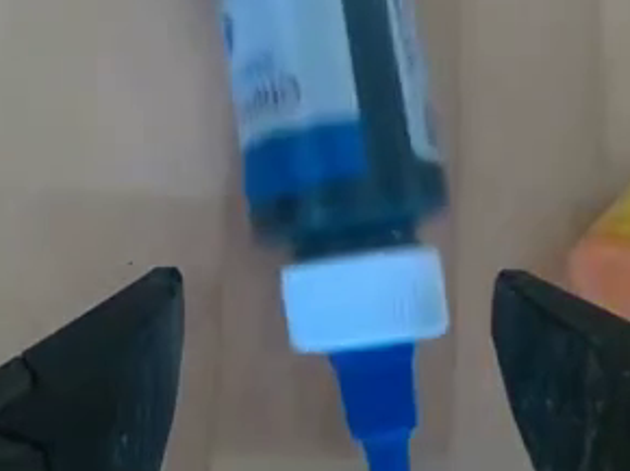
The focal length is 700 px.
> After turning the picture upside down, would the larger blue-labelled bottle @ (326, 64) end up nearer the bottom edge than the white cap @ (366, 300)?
Yes.
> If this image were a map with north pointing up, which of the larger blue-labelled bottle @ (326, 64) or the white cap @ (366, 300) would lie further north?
The larger blue-labelled bottle.
